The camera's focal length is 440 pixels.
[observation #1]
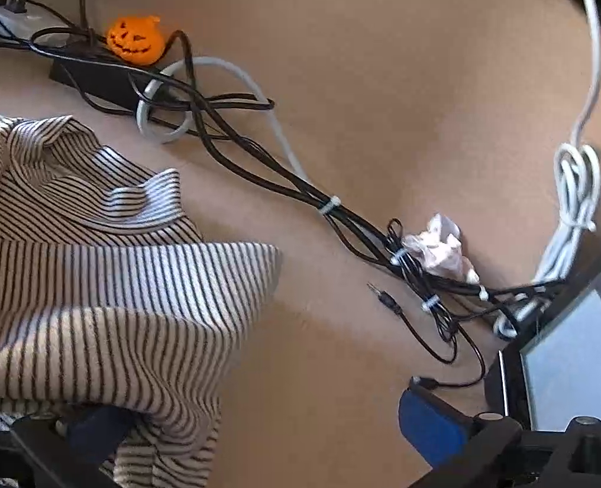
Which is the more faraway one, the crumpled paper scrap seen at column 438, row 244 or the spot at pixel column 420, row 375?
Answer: crumpled paper scrap seen at column 438, row 244
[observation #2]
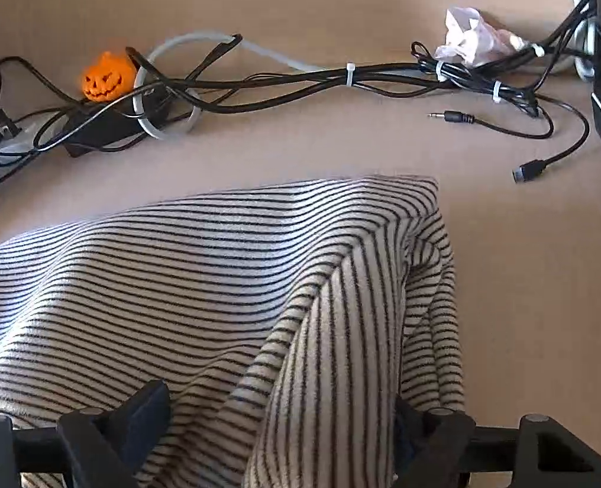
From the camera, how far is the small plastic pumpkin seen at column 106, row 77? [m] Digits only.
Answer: 0.382
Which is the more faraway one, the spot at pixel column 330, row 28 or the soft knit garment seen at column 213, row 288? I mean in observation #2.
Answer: spot at pixel column 330, row 28
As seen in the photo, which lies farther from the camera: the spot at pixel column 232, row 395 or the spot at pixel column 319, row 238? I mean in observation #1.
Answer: spot at pixel column 319, row 238
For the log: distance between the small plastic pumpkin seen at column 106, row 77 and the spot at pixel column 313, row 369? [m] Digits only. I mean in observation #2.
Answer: 0.387
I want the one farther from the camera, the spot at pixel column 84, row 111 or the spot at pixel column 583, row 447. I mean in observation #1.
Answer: spot at pixel column 84, row 111
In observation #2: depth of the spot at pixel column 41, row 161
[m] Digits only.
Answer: 0.428
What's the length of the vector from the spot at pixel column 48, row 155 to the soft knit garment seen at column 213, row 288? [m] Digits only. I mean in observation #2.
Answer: 0.401
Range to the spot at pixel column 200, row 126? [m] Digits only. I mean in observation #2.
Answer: 0.373
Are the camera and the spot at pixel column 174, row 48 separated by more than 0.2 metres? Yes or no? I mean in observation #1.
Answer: yes
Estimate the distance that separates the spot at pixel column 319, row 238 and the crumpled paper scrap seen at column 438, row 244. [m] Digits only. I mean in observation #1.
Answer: 0.103
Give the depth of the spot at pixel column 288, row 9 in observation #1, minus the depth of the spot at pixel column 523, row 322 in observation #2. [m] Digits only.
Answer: 0.175
